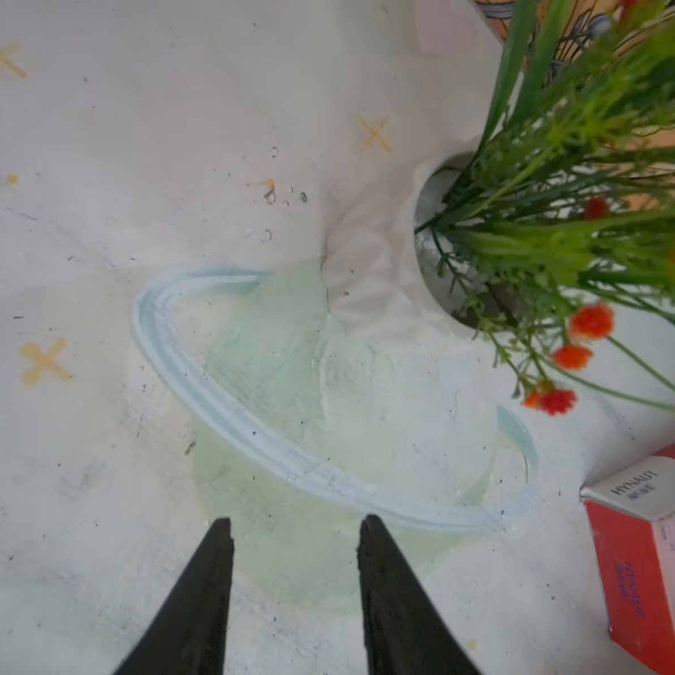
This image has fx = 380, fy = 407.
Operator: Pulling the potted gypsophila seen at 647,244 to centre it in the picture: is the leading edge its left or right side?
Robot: left
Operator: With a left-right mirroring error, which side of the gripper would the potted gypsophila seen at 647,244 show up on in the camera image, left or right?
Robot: left
